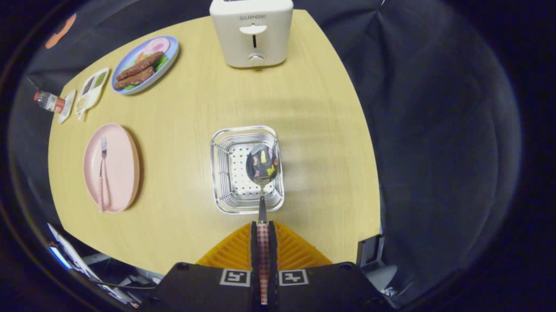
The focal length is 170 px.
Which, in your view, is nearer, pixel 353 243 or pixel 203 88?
pixel 353 243

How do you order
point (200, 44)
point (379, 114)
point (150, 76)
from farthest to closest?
point (379, 114), point (200, 44), point (150, 76)

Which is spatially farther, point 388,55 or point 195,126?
point 388,55

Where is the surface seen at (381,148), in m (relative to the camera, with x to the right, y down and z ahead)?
(0.537, -0.041, 0.773)

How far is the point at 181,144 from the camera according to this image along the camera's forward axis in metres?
0.28

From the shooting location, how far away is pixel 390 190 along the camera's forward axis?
686 mm

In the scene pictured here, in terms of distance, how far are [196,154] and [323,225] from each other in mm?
269

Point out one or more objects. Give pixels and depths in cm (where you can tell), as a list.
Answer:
- bottle (48,101)
- white toaster (251,29): 18.2 cm
- small divided dish (91,88)
- wooden table (317,130): 30.6 cm
- spoon (262,165)
- pink plate (120,167)

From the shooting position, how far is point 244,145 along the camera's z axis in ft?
0.90

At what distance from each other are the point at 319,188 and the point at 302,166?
54 millimetres

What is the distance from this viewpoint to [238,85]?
1.015ft

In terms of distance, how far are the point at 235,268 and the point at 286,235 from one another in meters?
0.05

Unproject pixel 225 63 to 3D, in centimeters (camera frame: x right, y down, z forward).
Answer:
(-11.3, -23.3, 31.5)

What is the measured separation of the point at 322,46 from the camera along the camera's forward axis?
347 millimetres

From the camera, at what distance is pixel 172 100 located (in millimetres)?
293

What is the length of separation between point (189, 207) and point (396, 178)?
0.82m

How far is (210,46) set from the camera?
1.046 ft

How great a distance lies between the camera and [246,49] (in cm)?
24.2
